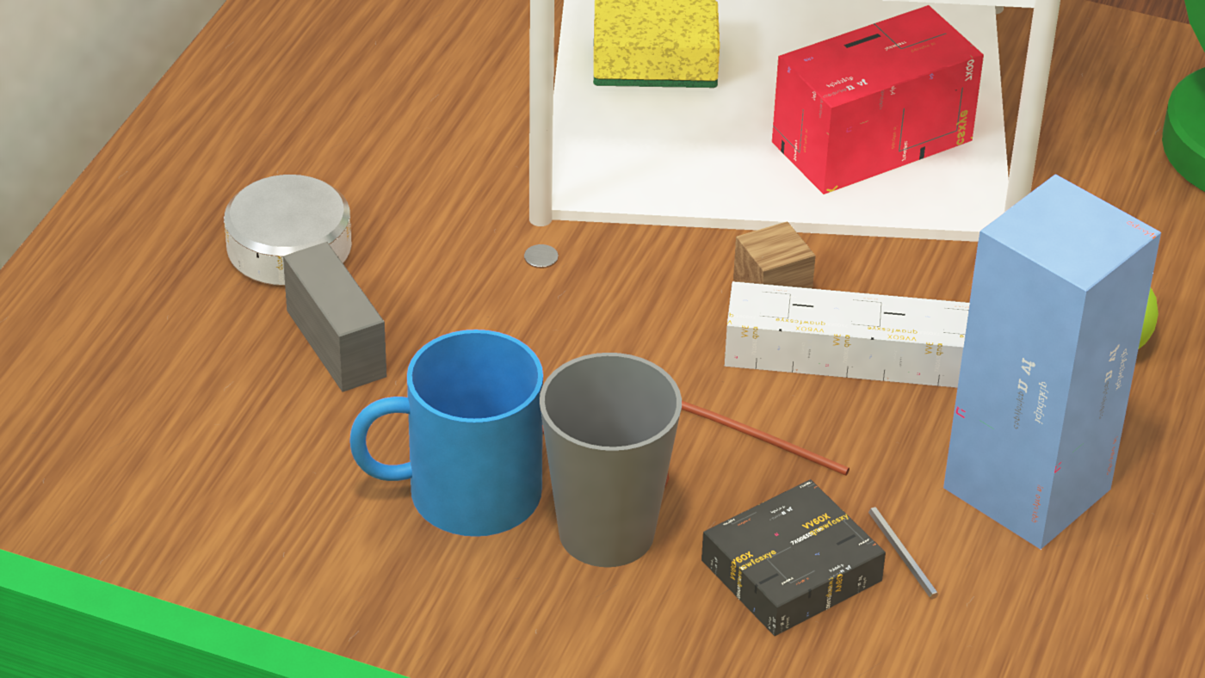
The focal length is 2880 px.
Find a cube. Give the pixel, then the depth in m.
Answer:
(774, 258), 1.917 m

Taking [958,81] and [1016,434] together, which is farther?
[958,81]

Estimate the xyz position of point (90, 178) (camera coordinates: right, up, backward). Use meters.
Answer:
(-0.360, 0.113, -2.027)

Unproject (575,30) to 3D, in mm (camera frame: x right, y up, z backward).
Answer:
(-20, 231, -2154)

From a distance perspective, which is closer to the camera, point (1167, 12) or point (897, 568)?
point (897, 568)

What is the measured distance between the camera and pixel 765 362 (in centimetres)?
188.9

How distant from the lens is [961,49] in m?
2.015

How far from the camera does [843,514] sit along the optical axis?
1.760 metres

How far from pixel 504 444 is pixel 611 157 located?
372 mm

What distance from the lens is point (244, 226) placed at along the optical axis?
6.356ft

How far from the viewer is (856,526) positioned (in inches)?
68.99

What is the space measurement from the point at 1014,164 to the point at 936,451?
0.225 meters

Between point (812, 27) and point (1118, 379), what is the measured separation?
522 mm

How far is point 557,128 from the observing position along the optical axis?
6.777 feet

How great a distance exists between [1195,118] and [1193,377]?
238 mm

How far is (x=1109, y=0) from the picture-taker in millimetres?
3479

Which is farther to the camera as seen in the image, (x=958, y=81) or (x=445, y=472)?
(x=958, y=81)

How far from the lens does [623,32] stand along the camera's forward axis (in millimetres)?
2088
